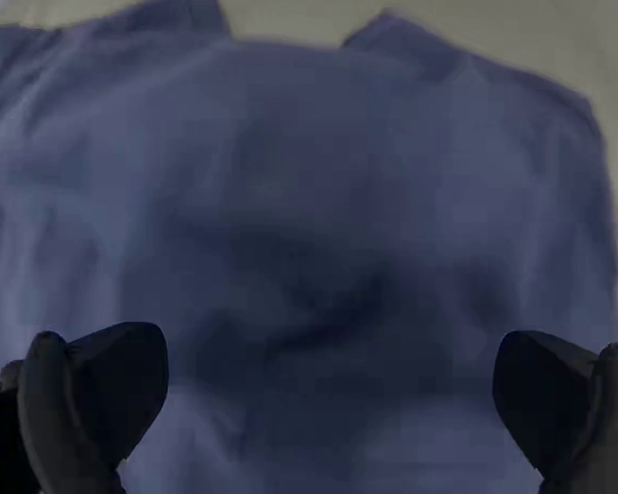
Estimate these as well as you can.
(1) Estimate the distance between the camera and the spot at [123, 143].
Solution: 5.9 inches
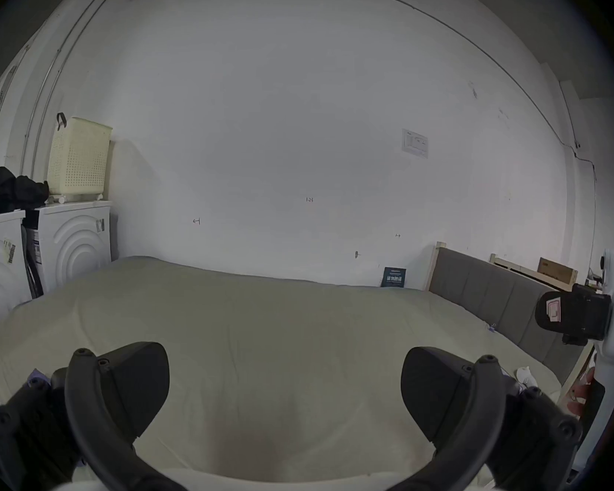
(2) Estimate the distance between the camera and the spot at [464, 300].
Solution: 37.0 inches
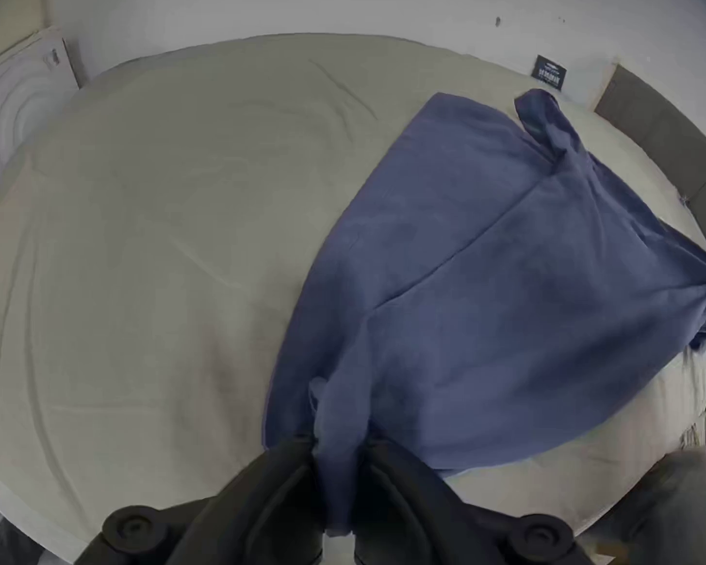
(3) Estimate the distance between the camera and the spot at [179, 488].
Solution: 4.2 inches
